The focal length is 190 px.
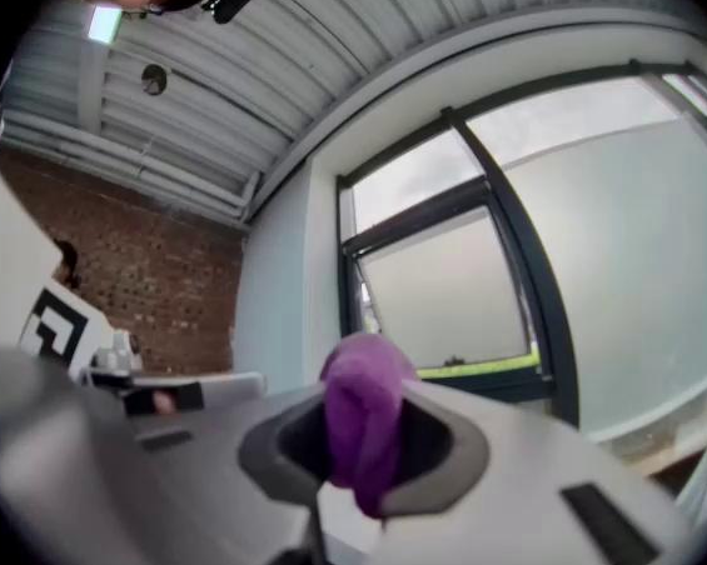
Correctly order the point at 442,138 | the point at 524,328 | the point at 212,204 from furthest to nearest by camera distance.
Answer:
the point at 212,204
the point at 442,138
the point at 524,328

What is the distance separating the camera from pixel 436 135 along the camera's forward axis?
959 mm

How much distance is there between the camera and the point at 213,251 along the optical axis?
1495mm

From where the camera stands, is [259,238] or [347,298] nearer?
[347,298]

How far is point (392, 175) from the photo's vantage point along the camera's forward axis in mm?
1147

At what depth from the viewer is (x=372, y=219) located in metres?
1.19

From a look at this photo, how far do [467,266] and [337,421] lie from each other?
92.3 centimetres

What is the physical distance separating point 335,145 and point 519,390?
63.00 inches

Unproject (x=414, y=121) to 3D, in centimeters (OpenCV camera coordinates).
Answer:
(37.4, -103.5, 96.5)

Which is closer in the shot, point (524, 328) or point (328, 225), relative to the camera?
point (524, 328)

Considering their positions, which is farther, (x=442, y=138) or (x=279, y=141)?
(x=279, y=141)

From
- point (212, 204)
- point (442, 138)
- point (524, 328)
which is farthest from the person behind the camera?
point (212, 204)

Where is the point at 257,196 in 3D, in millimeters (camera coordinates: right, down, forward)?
(-902, -800, 1594)

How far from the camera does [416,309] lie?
38.80 inches

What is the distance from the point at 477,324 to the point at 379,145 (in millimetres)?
1281

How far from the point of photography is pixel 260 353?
1.01m

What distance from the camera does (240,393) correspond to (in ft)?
0.41

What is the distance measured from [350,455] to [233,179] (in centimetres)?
224.6

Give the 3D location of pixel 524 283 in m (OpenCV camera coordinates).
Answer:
(0.569, -0.003, 0.490)

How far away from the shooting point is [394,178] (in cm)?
113.0

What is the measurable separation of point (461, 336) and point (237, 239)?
2049mm

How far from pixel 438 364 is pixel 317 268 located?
839 millimetres

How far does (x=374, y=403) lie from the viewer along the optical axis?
71mm
